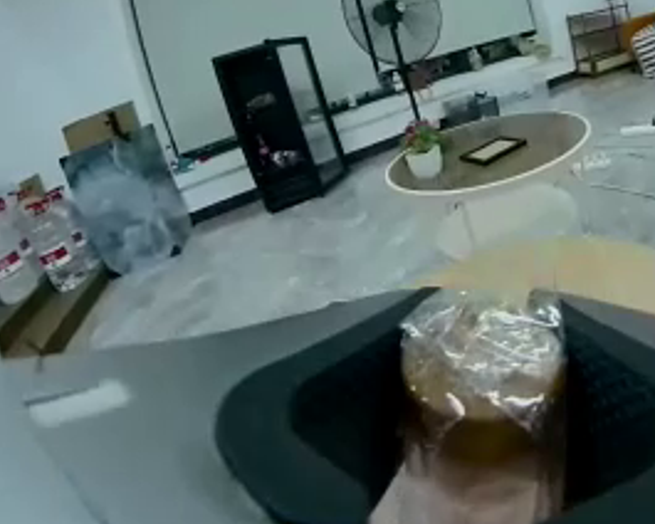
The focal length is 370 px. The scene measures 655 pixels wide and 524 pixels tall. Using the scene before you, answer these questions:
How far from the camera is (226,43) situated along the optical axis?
2.833m

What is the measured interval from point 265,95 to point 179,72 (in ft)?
3.066

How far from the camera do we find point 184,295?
2.132 metres

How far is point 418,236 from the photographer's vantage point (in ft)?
5.498

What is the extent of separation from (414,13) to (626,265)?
2.432 m

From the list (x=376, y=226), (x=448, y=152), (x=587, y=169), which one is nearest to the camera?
(x=448, y=152)

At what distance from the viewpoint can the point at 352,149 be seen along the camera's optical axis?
10.086 feet

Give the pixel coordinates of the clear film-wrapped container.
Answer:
(480, 371)

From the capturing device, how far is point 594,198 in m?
1.234

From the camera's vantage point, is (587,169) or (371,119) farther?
(371,119)

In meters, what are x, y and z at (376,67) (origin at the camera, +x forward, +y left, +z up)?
(2.949, -0.332, 1.624)

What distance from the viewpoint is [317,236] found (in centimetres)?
214.3

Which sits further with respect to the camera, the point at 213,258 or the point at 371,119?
the point at 371,119

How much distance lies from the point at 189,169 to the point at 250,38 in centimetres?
113.0

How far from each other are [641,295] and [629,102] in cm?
253.0

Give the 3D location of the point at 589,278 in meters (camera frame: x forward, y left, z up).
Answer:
(0.395, -0.308, -0.041)

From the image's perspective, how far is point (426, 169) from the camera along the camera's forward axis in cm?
91.0

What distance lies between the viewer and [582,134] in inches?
29.97
